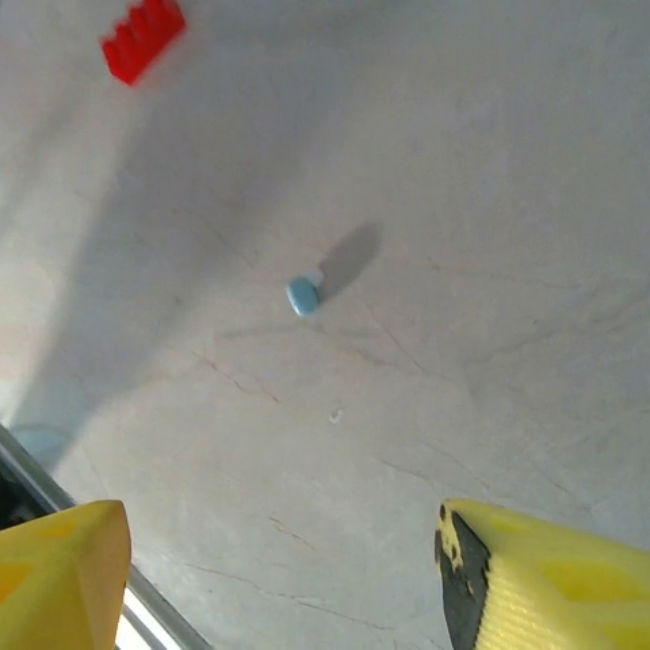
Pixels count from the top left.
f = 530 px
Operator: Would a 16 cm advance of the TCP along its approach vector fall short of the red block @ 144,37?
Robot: yes
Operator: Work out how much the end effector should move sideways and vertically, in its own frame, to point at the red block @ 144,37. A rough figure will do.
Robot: Move the gripper 4 in to the left and 4 in up.
